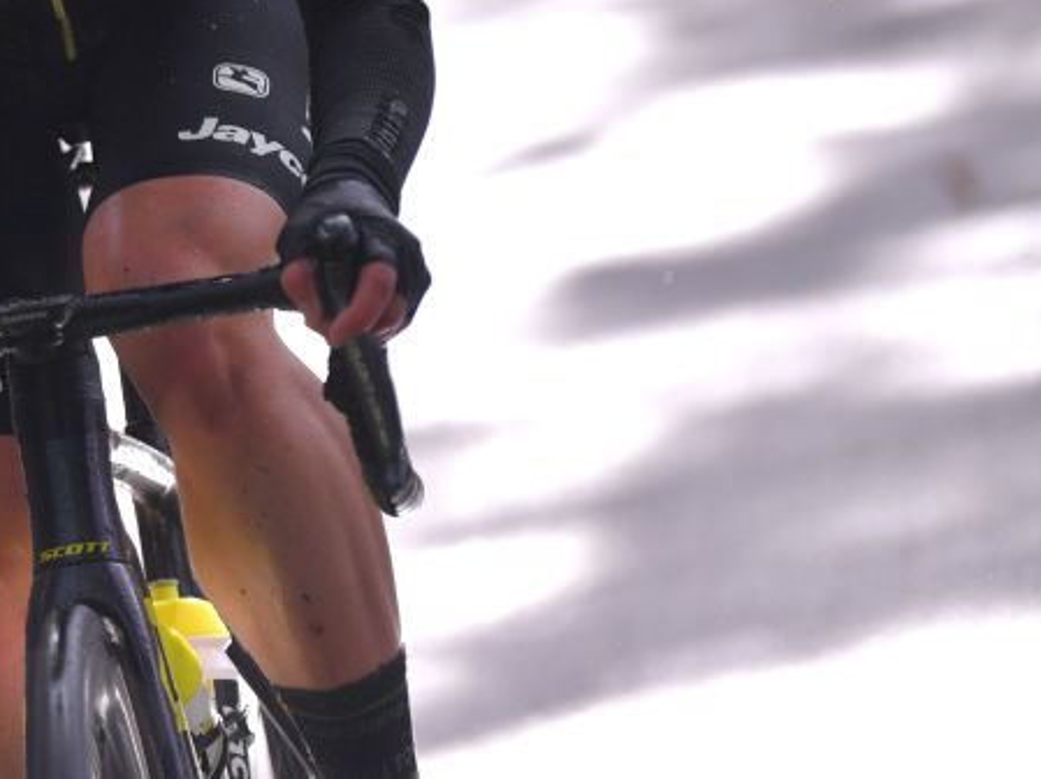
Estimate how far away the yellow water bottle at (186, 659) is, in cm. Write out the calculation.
Edge pixels: (164, 581), (206, 733)
Physical size: about 17.5 cm
Size in the image = sqrt((206 - 164)^2 + (733 - 581)^2) = 158 px
Focal length: about 6720 px
Distance = focal length * physical size / size in the image = 6720 * 17.5 / 158 = 744.3 cm
